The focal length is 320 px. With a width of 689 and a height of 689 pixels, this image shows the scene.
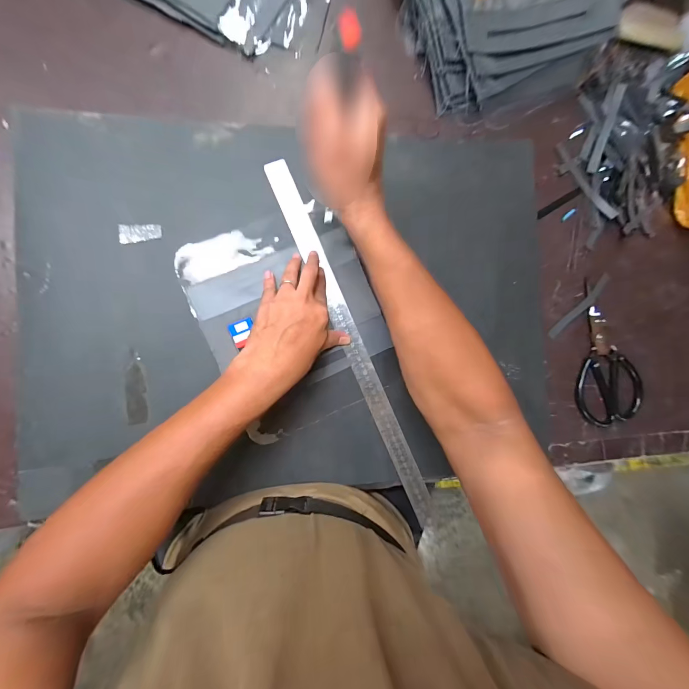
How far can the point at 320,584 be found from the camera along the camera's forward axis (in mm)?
263

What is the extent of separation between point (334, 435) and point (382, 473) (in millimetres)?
85

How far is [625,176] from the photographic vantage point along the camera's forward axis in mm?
474

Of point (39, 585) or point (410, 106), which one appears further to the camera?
point (410, 106)

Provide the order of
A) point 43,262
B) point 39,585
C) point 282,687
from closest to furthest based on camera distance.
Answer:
point 282,687 → point 39,585 → point 43,262

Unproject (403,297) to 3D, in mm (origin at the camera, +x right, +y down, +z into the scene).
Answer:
(60, -47, 316)

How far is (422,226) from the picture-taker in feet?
1.39

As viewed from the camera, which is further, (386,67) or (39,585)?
(386,67)

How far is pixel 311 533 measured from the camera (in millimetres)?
324

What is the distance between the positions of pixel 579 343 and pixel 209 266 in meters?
0.54

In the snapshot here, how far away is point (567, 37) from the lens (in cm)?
41.9

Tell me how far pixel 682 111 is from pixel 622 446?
523mm

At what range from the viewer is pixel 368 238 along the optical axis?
1.010ft

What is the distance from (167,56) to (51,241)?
0.27 m

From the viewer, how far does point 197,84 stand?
40.8 cm

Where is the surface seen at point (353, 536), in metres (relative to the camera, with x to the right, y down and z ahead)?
(0.010, 0.197, 0.330)

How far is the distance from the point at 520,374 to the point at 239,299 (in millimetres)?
408

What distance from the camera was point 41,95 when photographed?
0.38 metres

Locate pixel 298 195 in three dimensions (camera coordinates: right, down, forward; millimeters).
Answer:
(-60, -198, 419)

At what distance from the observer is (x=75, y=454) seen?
1.246 ft

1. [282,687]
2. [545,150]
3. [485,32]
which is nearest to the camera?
[282,687]

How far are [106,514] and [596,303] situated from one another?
2.069 ft
